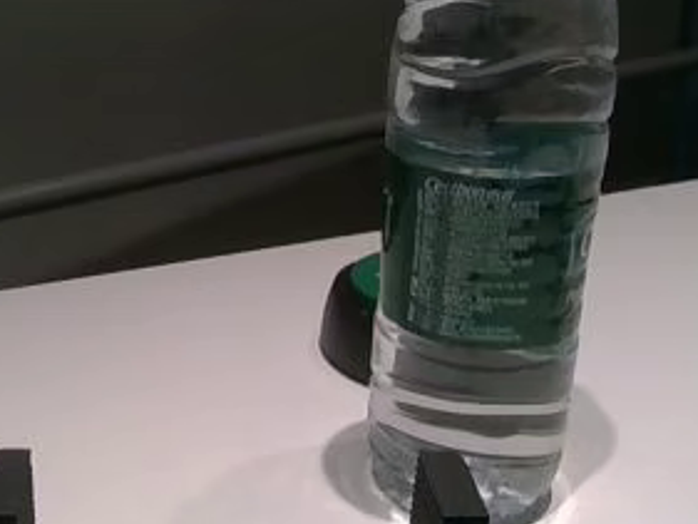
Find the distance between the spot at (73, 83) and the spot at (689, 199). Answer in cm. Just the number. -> 53.8
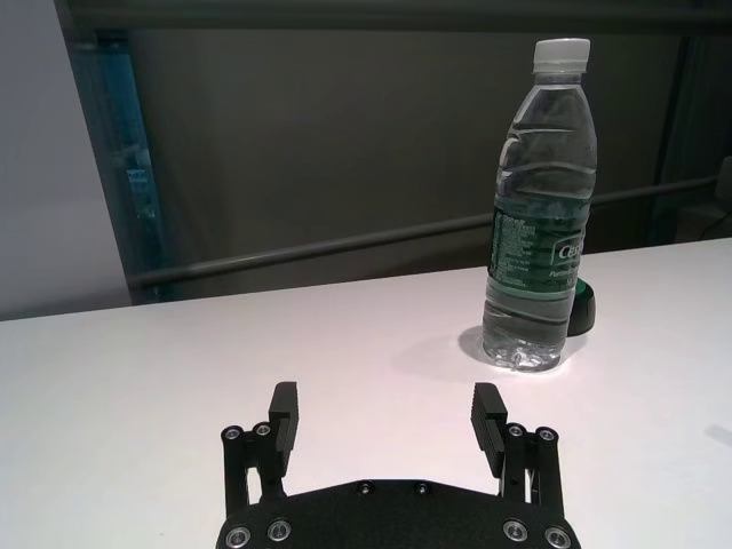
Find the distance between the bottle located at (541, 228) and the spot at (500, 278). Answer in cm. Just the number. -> 4.8
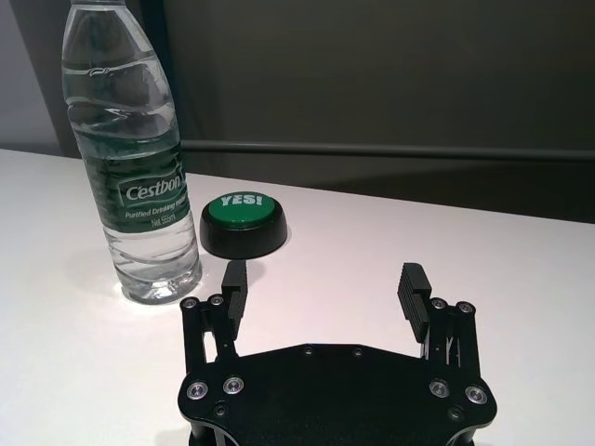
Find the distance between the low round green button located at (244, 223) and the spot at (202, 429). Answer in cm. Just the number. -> 22.4
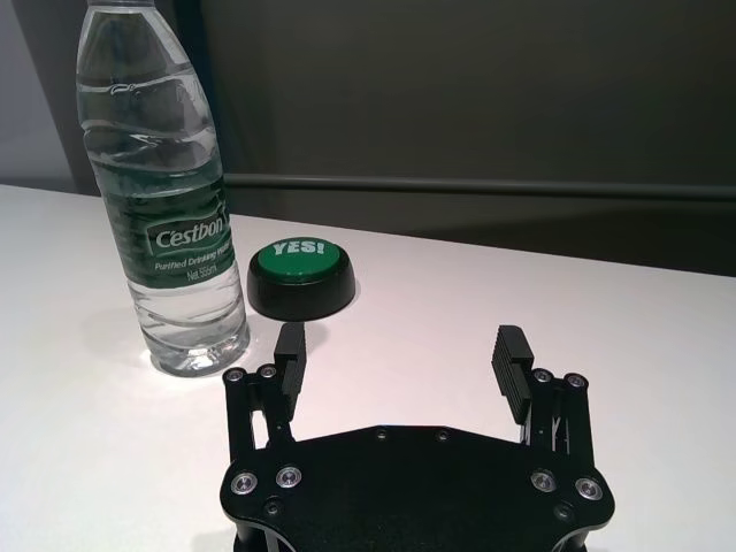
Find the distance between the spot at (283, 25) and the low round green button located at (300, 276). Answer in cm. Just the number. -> 63.8
